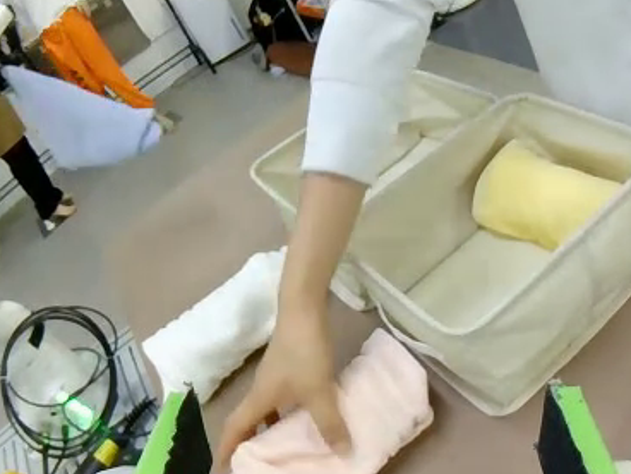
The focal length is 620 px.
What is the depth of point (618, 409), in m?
0.518
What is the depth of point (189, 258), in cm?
96.9
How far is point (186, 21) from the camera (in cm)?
403.4
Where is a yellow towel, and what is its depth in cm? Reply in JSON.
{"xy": [537, 200], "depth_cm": 63.9}
